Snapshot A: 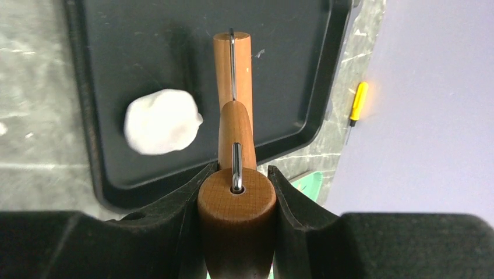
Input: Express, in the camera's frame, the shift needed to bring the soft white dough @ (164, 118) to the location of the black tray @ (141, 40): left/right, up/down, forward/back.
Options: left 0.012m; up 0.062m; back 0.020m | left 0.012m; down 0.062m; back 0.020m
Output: left 0.012m; up 0.062m; back 0.020m
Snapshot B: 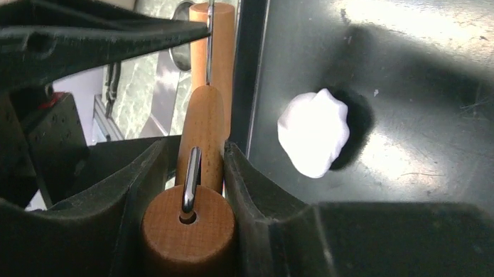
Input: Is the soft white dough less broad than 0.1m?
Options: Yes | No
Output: Yes
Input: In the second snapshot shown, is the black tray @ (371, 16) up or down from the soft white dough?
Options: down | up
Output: up
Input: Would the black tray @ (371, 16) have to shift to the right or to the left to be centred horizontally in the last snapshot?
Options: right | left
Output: left
